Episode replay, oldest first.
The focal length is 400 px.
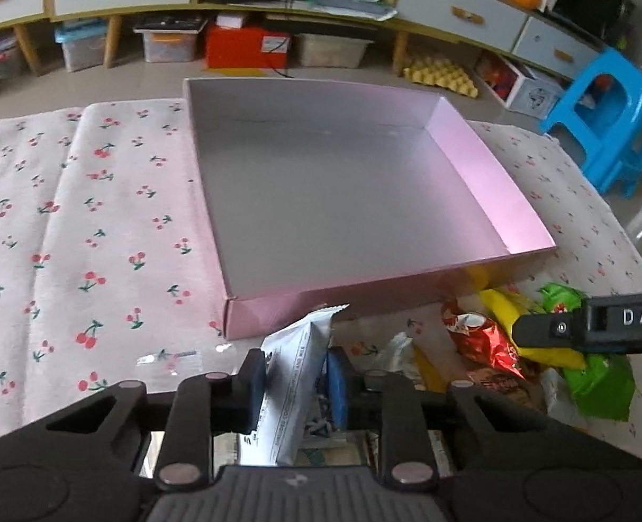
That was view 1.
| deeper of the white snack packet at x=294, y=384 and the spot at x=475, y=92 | spot at x=475, y=92 |
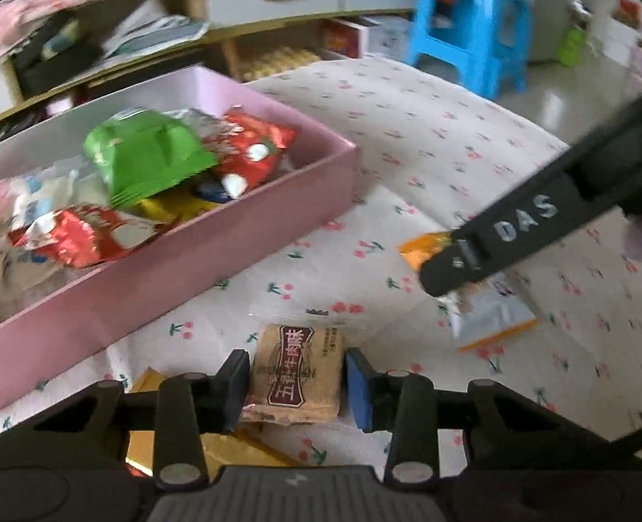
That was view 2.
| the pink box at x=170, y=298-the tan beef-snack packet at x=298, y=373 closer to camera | tan beef-snack packet |
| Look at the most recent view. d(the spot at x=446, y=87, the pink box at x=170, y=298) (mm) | 344 |
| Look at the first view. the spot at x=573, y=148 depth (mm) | 1221 |
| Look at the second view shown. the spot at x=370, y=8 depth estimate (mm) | 1154 |
